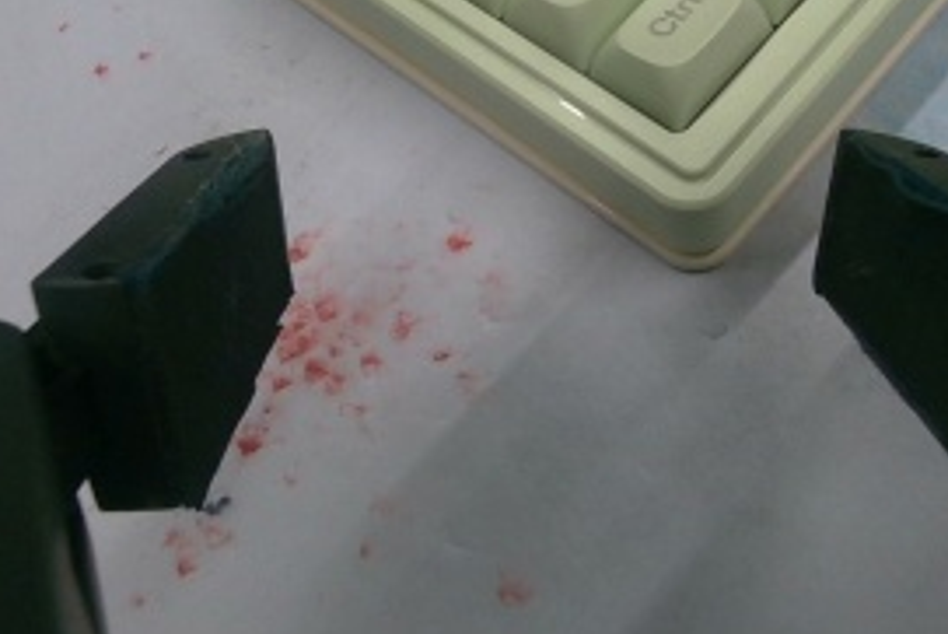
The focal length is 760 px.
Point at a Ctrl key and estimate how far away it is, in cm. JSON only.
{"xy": [687, 40], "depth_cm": 10.8}
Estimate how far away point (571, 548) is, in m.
0.111
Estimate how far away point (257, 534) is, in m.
0.123
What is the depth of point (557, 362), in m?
0.123
